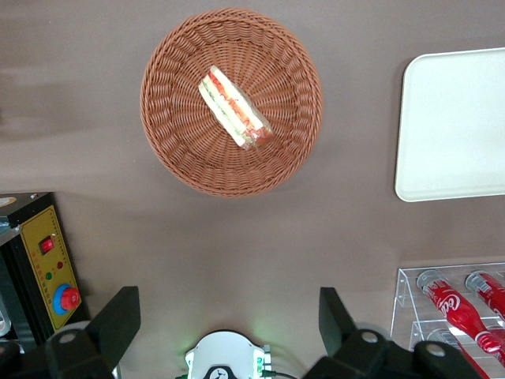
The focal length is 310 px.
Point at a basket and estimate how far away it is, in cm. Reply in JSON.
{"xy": [190, 150], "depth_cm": 55.5}
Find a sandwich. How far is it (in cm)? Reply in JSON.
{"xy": [233, 107], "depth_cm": 44.8}
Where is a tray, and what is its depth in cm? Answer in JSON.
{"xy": [454, 126], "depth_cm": 55.5}
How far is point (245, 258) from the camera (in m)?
0.647
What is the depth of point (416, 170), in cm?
58.3
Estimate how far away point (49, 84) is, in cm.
52.5
